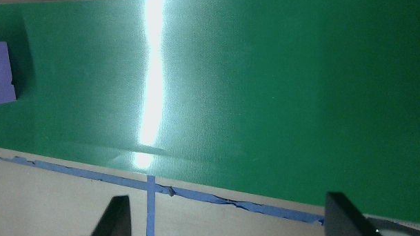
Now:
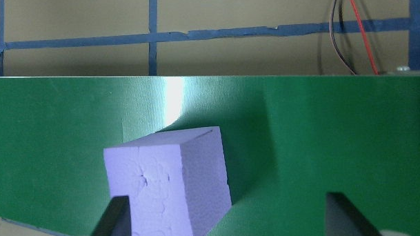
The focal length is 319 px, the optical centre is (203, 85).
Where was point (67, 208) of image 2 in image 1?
[67, 133]
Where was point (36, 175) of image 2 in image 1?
[33, 103]
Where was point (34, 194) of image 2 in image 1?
[32, 122]
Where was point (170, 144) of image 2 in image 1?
moved
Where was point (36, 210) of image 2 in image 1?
[35, 137]
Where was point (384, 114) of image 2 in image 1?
[385, 25]
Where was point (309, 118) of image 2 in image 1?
[312, 32]
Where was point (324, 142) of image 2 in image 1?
[325, 55]
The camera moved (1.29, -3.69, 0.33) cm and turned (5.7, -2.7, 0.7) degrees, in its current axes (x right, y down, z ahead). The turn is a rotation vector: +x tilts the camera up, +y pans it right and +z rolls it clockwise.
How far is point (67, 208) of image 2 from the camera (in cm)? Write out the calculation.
Match in image 1: (67, 133)
Lens distortion: small
Corrected for the turn = (67, 133) rotated by (-5.7, 2.7, -0.7) degrees = (83, 166)
Parallax in y = 166 − 208 = -42 px
Pixels from centre = 166 − 85 = 81 px
Depth = (focal length × move down − pixels from centre × move ahead) / parallax = (319 × (-3.69) − 81 × 0.33) / (-42) = (-1177.11 − 26.73) / (-42) = -1203.84 / (-42) = 28.7 cm
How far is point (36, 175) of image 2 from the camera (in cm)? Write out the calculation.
Match in image 1: (33, 103)
Lens distortion: small
Corrected for the turn = (33, 103) rotated by (-5.7, 2.7, -0.7) degrees = (51, 136)
Parallax in y = 136 − 175 = -39 px
Pixels from centre = 136 − 85 = 51 px
Depth = (focal length × move down − pixels from centre × move ahead) / parallax = (319 × (-3.69) − 51 × 0.33) / (-39) = (-1177.11 − 16.83) / (-39) = -1193.94 / (-39) = 30.6 cm
